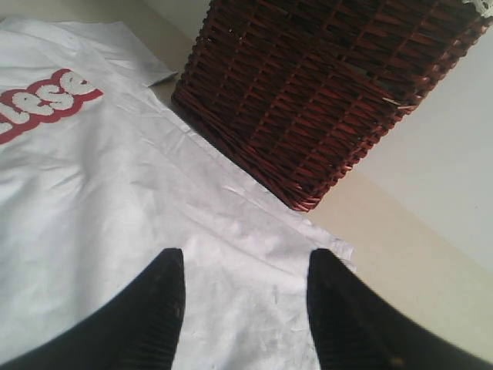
the T-shirt at pixel (115, 169) forward offset from the gripper tips along the approach axis - 11.2 inches
left or right from the gripper to the T-shirt at pixel (115, 169) - left
